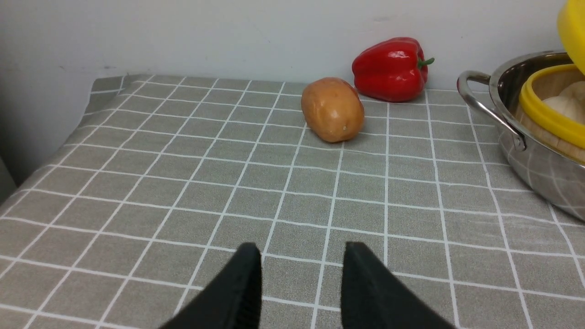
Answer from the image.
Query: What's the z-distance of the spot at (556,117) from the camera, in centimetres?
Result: 31.1 cm
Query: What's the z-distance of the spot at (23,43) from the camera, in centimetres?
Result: 54.0 cm
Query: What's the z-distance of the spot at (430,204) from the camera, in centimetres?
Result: 35.0 cm
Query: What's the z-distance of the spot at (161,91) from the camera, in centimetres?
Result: 51.3 cm
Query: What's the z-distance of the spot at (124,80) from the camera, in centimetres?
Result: 54.2 cm
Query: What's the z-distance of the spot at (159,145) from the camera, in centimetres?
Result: 41.9 cm
